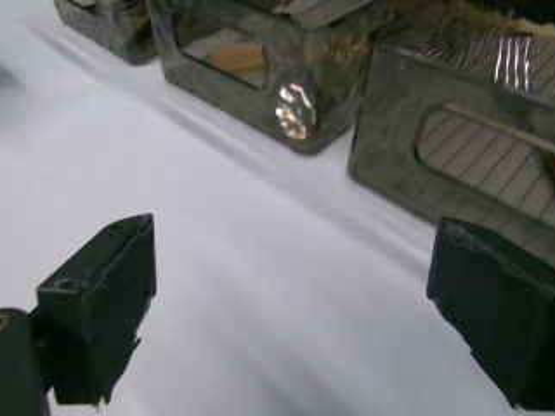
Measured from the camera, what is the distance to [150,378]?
0.141 meters

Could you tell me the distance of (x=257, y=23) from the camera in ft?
0.616

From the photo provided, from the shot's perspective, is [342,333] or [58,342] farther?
[342,333]

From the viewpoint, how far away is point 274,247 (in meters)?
0.182

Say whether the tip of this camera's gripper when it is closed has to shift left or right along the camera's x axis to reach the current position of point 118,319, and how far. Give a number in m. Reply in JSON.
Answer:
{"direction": "left", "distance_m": 0.033}

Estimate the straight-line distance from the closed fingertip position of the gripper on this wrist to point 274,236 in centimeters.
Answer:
7.3

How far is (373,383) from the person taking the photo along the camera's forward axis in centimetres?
14.0

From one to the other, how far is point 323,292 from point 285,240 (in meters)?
0.032

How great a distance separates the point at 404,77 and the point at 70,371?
151 millimetres

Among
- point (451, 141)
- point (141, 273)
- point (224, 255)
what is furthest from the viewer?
point (451, 141)

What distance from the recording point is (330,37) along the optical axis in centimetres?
17.5

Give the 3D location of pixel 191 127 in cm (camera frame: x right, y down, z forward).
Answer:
(-5.7, -5.4, 24.7)

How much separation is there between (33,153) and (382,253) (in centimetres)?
22.0

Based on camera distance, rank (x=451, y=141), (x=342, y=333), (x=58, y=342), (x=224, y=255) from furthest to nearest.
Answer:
(x=451, y=141) → (x=224, y=255) → (x=342, y=333) → (x=58, y=342)

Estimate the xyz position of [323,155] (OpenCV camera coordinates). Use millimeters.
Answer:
(27, -31, 226)

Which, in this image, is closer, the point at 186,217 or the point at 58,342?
the point at 58,342

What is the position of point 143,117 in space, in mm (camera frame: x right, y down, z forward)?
(-94, -63, 257)

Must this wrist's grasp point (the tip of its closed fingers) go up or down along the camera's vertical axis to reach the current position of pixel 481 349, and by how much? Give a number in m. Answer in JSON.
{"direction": "down", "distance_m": 0.021}

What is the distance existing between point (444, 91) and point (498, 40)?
9.08 inches

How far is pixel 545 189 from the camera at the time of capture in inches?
8.11

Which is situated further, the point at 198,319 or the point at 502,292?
the point at 198,319

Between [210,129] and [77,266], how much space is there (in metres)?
0.189

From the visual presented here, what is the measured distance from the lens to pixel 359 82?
21.9 centimetres

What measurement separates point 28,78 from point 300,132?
0.241 meters

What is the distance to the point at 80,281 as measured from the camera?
62 millimetres

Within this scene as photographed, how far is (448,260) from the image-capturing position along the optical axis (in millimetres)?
91

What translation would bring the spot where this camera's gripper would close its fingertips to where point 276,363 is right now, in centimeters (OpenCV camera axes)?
(-0.2, 5.1, 3.3)
